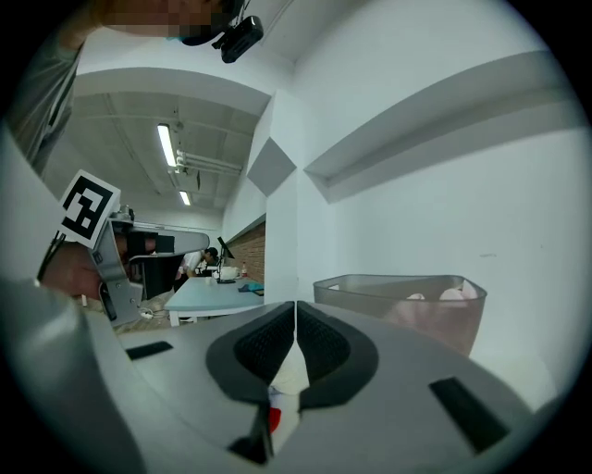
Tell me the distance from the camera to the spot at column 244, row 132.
approx. 1925 millimetres
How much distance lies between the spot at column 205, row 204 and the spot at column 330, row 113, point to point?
approx. 5130 millimetres
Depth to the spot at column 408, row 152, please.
approx. 365 millimetres
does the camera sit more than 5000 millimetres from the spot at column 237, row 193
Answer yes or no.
no
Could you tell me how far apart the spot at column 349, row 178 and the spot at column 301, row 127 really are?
approx. 425 millimetres
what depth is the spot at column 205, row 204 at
approx. 4368 millimetres
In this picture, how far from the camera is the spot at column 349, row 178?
approx. 593 millimetres
